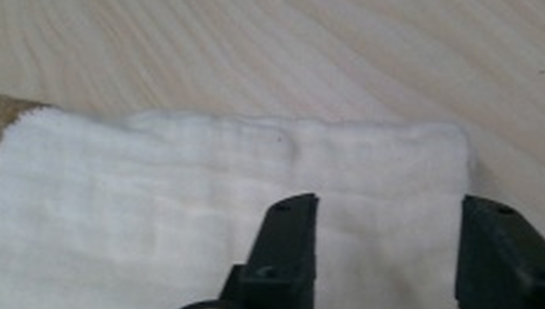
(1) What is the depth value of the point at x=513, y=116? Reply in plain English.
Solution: About 154 mm.
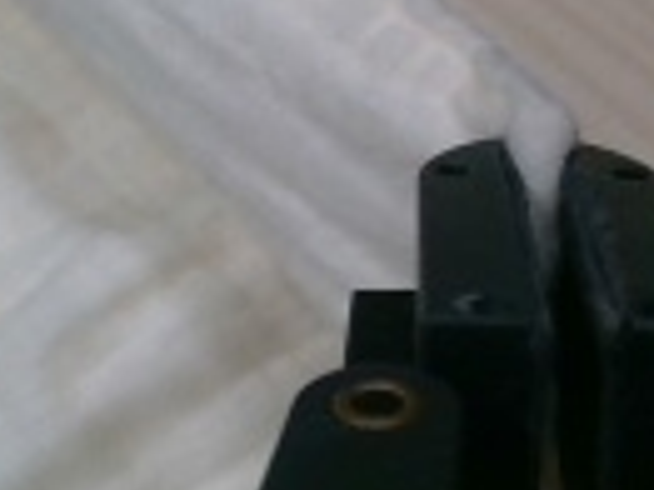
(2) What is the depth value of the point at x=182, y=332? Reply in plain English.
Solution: About 168 mm.
